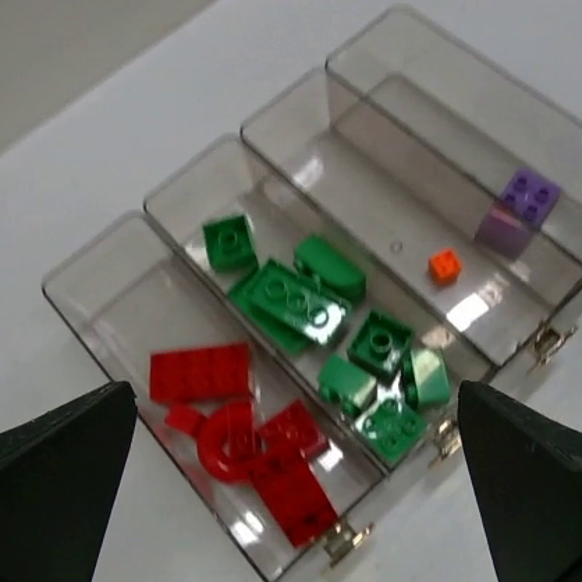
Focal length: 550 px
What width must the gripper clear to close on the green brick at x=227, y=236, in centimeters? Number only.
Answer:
3.0
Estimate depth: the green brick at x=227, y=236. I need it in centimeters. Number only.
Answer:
37.2
